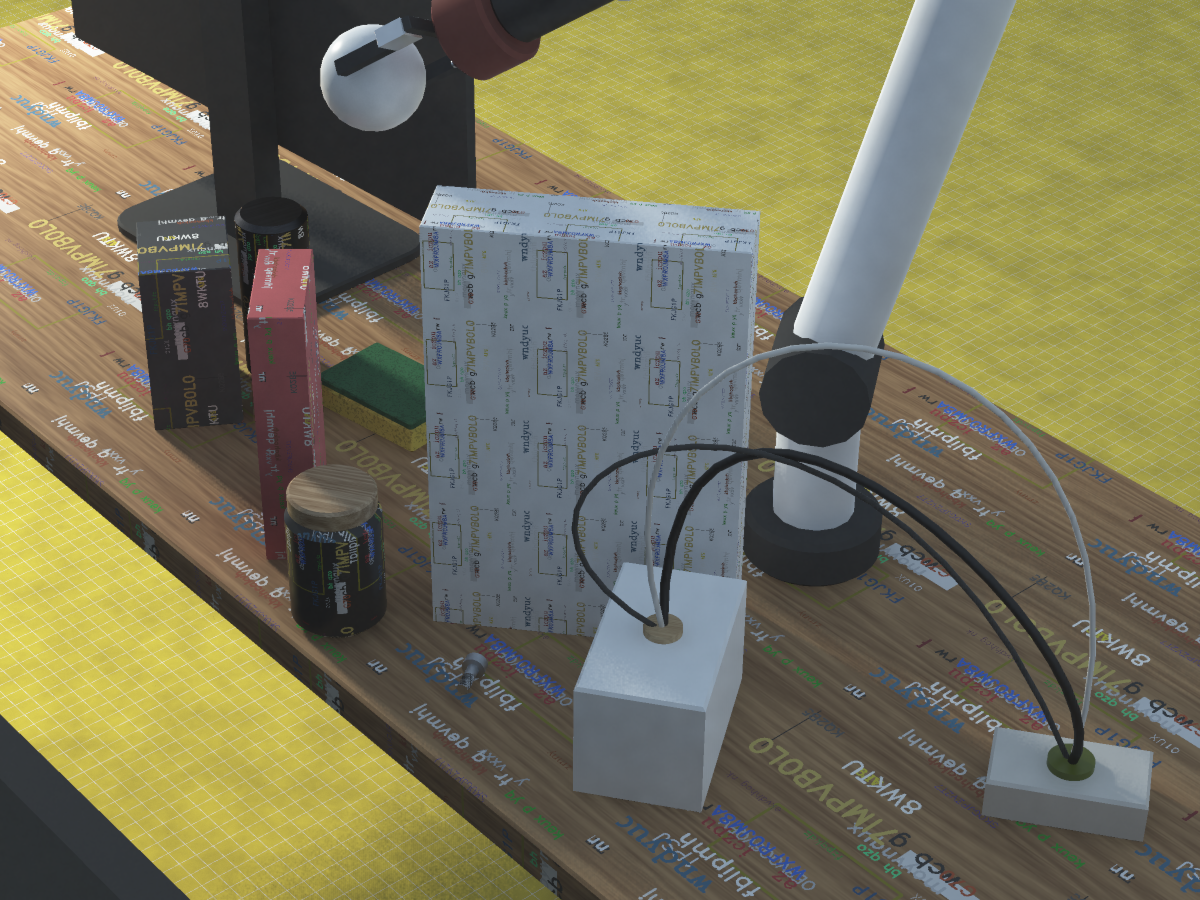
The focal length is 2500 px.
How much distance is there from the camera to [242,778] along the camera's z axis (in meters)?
2.561

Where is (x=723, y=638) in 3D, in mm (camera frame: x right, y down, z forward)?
(74, 113, 1496)

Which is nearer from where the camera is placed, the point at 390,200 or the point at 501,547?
the point at 501,547

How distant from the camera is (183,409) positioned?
71.43 inches

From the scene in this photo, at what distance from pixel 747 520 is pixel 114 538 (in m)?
1.390

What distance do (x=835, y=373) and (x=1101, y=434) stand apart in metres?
1.592

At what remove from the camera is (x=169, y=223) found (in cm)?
180.8

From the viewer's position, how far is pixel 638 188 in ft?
11.881

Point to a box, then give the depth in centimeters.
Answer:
[189,322], 177.5 centimeters

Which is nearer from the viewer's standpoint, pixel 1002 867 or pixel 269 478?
pixel 1002 867

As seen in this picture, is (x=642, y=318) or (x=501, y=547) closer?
(x=642, y=318)

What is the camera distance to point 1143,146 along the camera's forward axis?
374.6 centimetres

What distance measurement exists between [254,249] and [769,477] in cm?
40.6

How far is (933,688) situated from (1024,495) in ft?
0.757

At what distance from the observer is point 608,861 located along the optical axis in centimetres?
145.3

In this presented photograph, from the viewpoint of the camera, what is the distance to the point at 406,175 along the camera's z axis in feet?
6.149

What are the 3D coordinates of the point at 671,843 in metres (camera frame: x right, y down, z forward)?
(0.042, 0.231, 1.466)

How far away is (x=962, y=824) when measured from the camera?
1.482m
